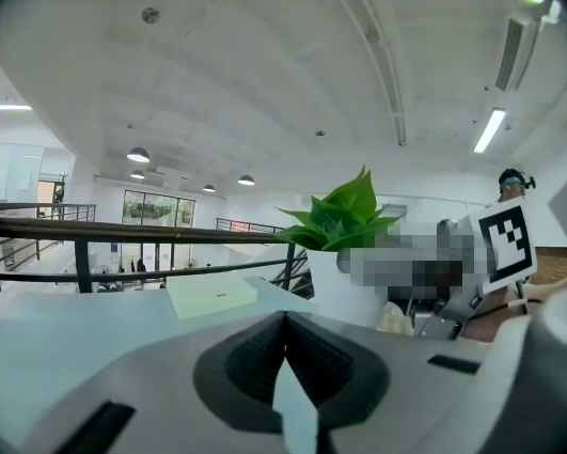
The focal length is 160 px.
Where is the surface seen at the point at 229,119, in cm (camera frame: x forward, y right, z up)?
(335.8, -130.4, 261.1)

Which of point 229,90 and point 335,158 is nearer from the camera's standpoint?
point 229,90

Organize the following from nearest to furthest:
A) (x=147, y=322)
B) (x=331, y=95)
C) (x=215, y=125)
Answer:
(x=147, y=322) < (x=331, y=95) < (x=215, y=125)

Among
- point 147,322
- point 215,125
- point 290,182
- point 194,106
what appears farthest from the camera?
point 290,182

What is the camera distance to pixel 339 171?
3993 mm

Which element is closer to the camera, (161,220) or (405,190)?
(405,190)

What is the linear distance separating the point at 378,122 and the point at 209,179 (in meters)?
6.468

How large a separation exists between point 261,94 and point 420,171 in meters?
3.725

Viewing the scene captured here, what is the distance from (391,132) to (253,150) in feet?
12.554

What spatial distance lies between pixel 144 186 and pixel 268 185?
469.9 cm

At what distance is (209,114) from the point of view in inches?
124.89

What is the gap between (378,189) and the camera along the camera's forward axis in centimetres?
344.8

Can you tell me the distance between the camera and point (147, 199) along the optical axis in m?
5.018

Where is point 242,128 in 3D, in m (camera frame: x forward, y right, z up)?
(3.725, -1.041, 2.546)

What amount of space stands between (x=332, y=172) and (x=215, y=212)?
527.1 centimetres

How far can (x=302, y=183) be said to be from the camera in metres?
4.629

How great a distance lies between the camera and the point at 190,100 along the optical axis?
8.765 ft

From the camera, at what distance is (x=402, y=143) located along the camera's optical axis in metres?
2.910

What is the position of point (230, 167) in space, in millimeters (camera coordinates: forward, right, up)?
(5837, -2055, 2320)

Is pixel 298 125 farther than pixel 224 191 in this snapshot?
No

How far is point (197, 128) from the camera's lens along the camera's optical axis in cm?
360.5

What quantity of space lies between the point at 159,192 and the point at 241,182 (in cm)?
372.0

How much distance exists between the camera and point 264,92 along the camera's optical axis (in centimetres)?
257.8
